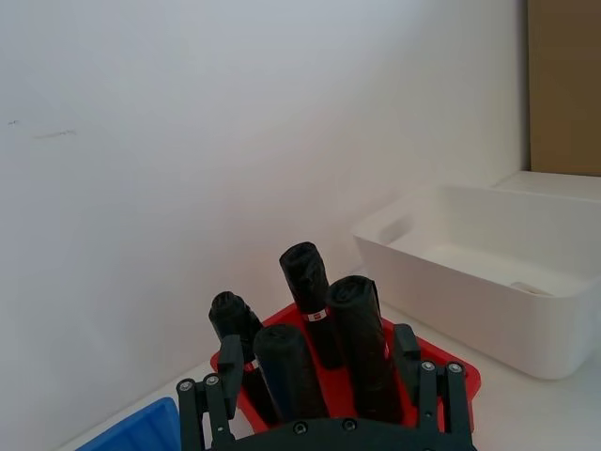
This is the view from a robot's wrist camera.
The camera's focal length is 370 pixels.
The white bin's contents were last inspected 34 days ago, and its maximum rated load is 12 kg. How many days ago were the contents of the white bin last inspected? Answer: The contents of the white bin were last inspected 34 days ago.
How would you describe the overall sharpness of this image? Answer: Slightly soft, with limited fine detail
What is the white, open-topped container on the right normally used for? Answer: Holding or storing items
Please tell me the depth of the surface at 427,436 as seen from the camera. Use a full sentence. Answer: Looking through the camera, the surface at 427,436 is about 11.3 cm away.
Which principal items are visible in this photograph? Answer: Black cylindrical objects, red tray, white bin, blue container, brown panel, gripper
